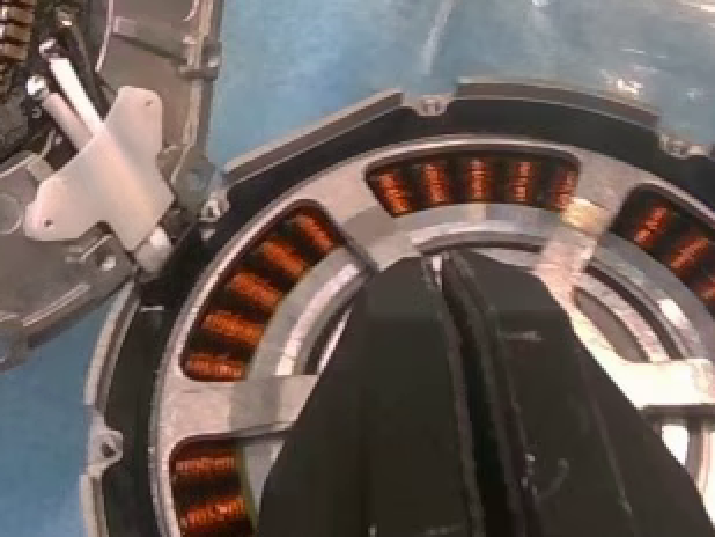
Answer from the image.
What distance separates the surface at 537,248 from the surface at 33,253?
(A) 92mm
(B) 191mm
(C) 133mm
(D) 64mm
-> D
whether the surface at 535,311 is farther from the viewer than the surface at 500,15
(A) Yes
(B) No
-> B
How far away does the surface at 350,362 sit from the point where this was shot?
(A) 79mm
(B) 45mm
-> A
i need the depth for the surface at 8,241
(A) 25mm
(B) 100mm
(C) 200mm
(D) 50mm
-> B
